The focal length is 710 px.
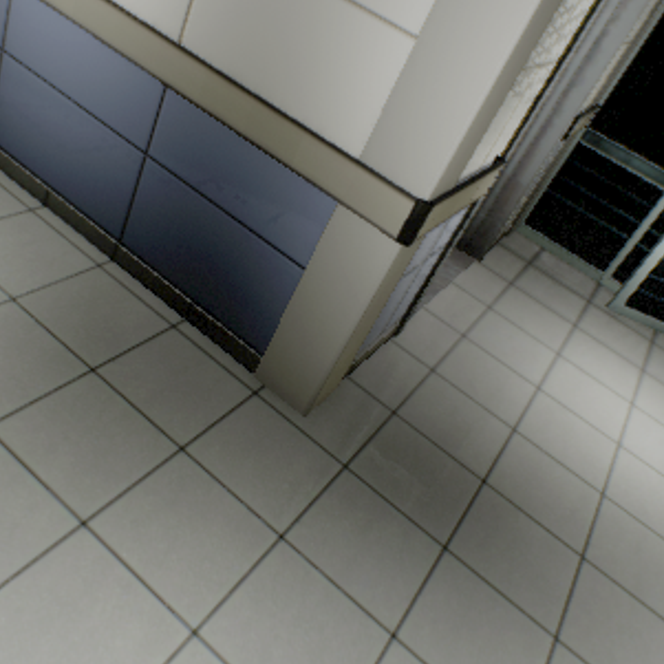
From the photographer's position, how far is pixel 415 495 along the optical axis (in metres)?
3.08

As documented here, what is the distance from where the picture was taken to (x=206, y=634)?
2243mm

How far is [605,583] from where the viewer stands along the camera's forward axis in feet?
10.4

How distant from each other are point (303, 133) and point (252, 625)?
1.71 m

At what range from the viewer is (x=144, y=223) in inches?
127

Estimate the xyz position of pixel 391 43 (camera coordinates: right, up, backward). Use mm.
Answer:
(196, 997, -2367)

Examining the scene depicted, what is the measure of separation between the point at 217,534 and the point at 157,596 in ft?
1.05

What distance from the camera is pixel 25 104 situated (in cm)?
333

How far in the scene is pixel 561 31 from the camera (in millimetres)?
2755

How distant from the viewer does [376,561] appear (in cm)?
274

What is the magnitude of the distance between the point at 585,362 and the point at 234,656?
3.13 metres

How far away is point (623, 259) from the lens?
5532 millimetres

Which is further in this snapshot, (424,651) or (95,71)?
(95,71)

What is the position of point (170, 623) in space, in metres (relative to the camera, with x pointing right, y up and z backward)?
(-0.51, -0.89, -2.22)

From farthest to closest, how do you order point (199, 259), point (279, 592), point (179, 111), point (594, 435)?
point (594, 435) > point (199, 259) > point (179, 111) > point (279, 592)

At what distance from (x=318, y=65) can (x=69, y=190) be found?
156cm

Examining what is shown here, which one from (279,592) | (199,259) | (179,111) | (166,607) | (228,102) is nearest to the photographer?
(166,607)

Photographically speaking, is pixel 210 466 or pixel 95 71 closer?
pixel 210 466

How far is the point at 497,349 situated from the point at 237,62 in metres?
2.38

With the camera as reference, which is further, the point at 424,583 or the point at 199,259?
the point at 199,259

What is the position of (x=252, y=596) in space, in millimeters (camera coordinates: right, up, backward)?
(-275, -867, -2405)

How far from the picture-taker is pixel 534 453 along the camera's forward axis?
12.0ft

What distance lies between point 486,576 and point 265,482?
37.3 inches
